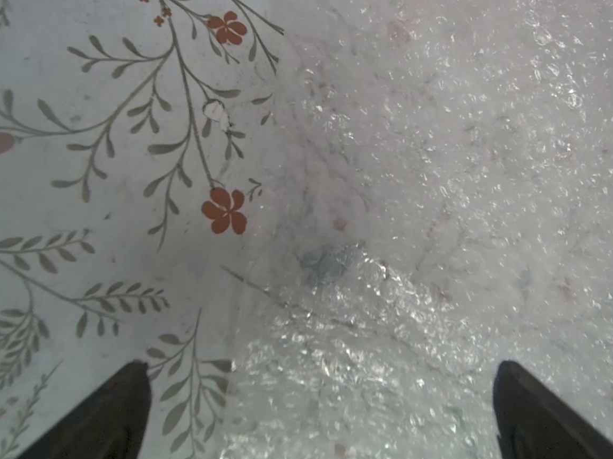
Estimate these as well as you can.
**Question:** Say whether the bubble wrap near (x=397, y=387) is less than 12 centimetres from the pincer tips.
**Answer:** yes

